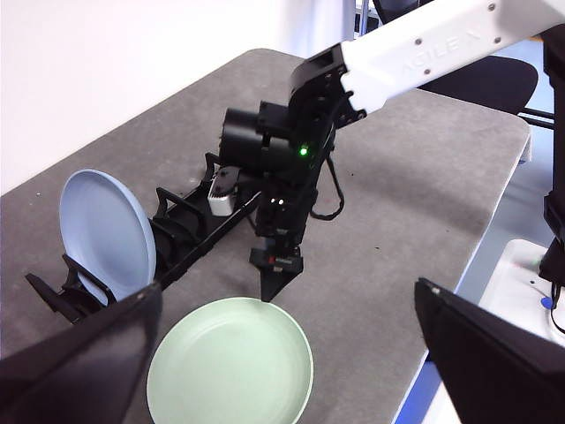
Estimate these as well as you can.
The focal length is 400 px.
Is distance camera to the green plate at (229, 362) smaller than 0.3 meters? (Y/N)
N
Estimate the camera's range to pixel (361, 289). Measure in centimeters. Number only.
59
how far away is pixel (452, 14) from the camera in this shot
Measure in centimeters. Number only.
33
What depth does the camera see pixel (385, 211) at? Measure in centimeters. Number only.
70
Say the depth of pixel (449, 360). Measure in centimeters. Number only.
11
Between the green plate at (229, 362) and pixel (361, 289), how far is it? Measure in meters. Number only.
0.21
